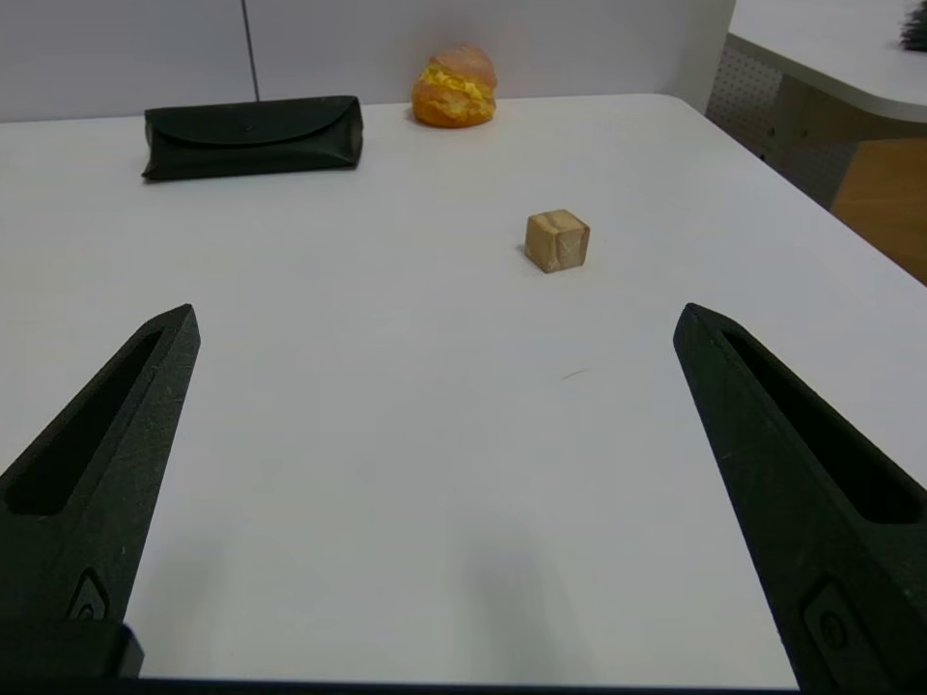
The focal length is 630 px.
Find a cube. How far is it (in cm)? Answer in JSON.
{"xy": [558, 239], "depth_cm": 34.4}
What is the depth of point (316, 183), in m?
0.464
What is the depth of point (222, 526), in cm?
22.5
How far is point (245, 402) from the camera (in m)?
0.278
